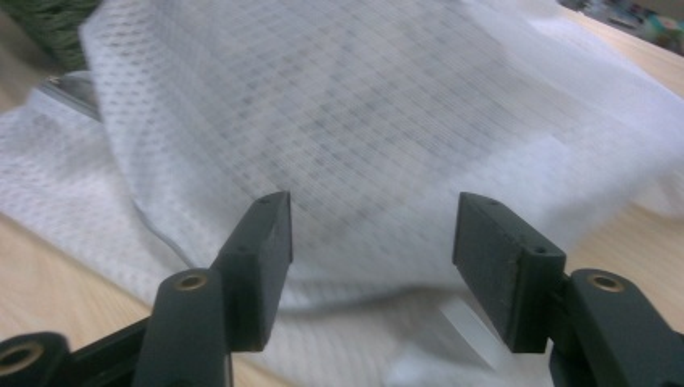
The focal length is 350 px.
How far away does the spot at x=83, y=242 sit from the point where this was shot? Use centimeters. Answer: ~18.3 cm
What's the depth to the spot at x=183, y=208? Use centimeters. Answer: ~18.5 cm
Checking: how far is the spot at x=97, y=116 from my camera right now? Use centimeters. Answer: ~21.7 cm
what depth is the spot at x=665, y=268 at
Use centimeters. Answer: ~20.5 cm
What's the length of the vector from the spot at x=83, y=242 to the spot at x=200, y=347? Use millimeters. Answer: ~175 mm
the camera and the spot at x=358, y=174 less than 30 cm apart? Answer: yes
